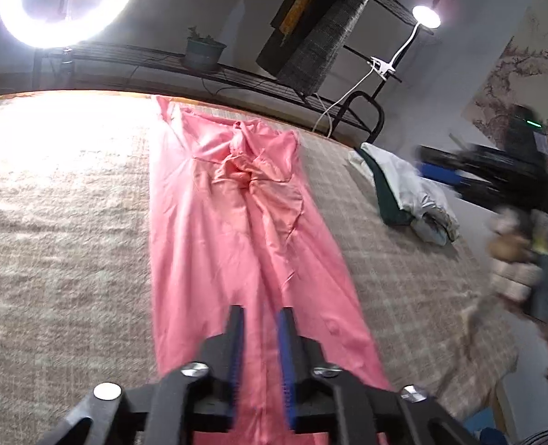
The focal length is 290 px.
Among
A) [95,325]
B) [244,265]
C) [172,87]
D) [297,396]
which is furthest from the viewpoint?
[172,87]

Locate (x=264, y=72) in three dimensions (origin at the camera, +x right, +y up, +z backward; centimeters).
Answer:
(-4.1, 79.5, -136.5)

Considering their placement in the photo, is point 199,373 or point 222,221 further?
point 222,221

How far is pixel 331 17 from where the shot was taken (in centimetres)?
74.7

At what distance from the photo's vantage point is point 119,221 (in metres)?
0.259

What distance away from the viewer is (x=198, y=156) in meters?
0.369

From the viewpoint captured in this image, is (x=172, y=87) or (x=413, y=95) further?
(x=413, y=95)

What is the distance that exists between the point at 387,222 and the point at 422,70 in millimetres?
1459

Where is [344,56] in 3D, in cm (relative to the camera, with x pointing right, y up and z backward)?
(42.2, 99.1, -145.4)

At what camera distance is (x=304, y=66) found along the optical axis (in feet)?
2.816

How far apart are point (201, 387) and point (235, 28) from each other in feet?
5.006

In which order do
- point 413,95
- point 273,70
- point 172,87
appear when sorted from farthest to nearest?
point 413,95
point 172,87
point 273,70

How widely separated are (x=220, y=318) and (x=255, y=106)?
144.0cm

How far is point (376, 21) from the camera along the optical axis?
125.3 centimetres

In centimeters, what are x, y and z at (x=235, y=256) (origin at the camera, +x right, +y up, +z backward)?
(-3.9, -3.5, -28.9)

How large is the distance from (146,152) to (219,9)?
1202mm

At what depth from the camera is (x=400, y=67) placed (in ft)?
4.898

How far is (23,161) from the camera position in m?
0.251

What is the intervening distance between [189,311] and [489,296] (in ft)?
2.326

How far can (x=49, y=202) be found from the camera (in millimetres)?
234

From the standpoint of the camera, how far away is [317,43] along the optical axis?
80.6cm

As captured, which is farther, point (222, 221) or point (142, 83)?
point (142, 83)

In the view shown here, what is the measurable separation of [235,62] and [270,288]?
141.1 cm
